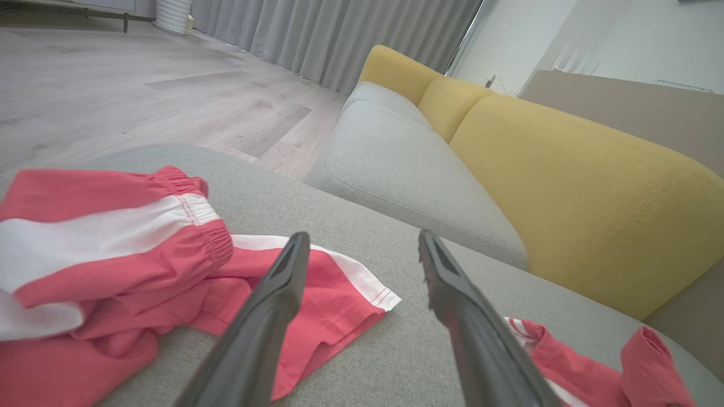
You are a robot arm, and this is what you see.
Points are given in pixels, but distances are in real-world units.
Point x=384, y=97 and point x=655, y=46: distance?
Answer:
~141.6 cm
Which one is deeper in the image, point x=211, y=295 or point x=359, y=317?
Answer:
point x=359, y=317
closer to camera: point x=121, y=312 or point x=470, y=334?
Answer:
point x=470, y=334
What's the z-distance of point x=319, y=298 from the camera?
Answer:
~21.6 cm
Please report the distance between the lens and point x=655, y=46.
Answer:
~119.2 cm
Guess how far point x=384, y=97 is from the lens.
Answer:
~192.3 cm
